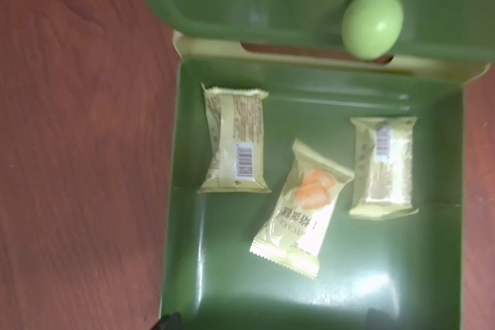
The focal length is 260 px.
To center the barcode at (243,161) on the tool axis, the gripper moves 1.0 inches left and 0.1 inches up.
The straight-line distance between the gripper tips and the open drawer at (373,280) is 6.1 inches.
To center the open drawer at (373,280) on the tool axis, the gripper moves 3.2 inches right and 3.5 inches down.
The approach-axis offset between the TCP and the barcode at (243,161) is 4.7 inches.
